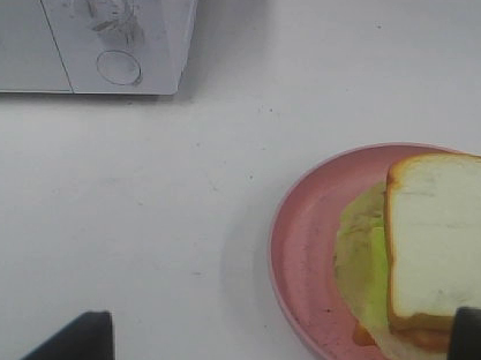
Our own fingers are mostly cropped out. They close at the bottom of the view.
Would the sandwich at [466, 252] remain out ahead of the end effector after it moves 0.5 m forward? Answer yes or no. No.
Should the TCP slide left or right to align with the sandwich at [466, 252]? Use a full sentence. With the gripper as reference, the sandwich at [466, 252] sits to the right.
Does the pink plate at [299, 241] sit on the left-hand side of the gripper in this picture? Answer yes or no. No.
